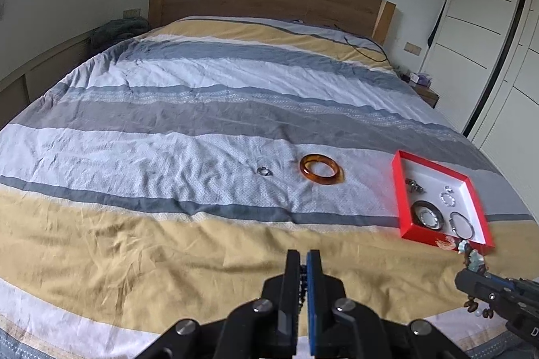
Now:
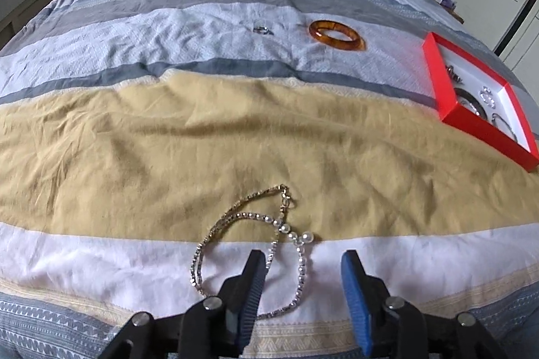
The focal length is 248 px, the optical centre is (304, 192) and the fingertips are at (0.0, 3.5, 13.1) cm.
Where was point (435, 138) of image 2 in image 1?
[392, 257]
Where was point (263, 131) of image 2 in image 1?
[274, 270]
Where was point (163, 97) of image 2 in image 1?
[201, 239]
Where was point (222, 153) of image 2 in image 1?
[250, 286]
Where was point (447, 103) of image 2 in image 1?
[406, 222]
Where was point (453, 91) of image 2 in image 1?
[411, 210]
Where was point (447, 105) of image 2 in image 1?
[406, 224]
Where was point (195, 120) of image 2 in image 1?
[229, 262]
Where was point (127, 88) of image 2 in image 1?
[167, 222]
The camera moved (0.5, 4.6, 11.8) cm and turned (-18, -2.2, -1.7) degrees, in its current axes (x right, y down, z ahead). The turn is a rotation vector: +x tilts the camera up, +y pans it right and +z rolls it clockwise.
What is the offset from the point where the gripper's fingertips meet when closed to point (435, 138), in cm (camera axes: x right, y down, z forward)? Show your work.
Same point in image 1: (392, 257)
Lens distortion: too large to triangulate
Depth ≈ 22.9 cm
Right of the camera ≈ 13.7 cm
Down from the camera ≈ -5.6 cm
Offset = (right, down, depth) − fingertips = (13.7, -5.6, 22.9) − (0.0, 3.5, 13.1) = (13.7, -9.1, 9.8) cm
If I closed now, would that point be between the fingertips? no
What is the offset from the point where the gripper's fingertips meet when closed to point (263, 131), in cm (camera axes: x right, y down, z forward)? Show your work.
Same point in image 1: (274, 270)
Lens distortion: too large to triangulate
Depth ≈ 18.2 cm
Right of the camera ≈ -3.1 cm
Down from the camera ≈ -4.6 cm
Offset = (right, down, depth) − fingertips = (-3.1, -4.6, 18.2) − (0.0, 3.5, 13.1) = (-3.1, -8.1, 5.1) cm
If I closed now, would that point be between the fingertips? no
